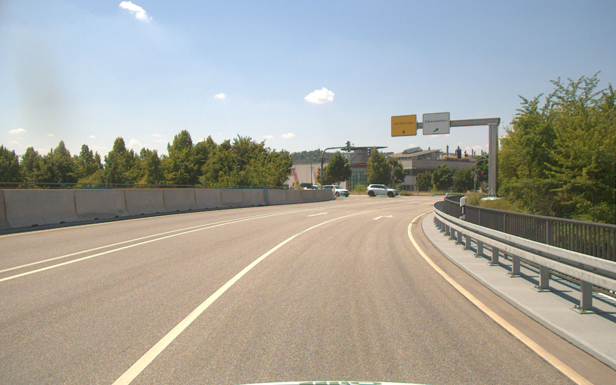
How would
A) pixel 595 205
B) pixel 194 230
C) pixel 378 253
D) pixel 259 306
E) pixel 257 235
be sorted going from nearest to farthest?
pixel 259 306 → pixel 378 253 → pixel 257 235 → pixel 194 230 → pixel 595 205

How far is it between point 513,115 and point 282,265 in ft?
119

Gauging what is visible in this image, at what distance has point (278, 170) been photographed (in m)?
52.2

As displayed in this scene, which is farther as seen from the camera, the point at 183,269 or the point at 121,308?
the point at 183,269

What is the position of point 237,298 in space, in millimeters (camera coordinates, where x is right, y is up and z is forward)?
(-1070, -1478, 7335)

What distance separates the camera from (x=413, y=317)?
6.52m

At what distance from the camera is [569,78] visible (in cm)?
3708

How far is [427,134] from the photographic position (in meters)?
51.5

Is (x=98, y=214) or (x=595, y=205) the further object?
(x=595, y=205)

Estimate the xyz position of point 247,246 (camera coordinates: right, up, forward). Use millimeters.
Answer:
(-1727, -1447, 13744)

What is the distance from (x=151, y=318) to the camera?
20.0 ft

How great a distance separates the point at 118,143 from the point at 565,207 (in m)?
60.6

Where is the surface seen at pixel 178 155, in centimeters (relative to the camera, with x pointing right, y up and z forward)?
(-1800, 437, 6924)

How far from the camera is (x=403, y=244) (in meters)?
15.1

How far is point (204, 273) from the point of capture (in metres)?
9.30

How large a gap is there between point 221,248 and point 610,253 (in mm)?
8865

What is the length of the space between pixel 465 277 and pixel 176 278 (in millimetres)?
5217

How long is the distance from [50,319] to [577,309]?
6.41 m

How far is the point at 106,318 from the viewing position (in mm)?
6073

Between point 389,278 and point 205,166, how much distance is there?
59.2 metres

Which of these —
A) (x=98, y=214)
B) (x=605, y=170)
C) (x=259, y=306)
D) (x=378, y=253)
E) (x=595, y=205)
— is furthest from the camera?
(x=605, y=170)

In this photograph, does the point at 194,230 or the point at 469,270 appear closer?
the point at 469,270

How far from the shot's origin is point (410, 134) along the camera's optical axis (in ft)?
172
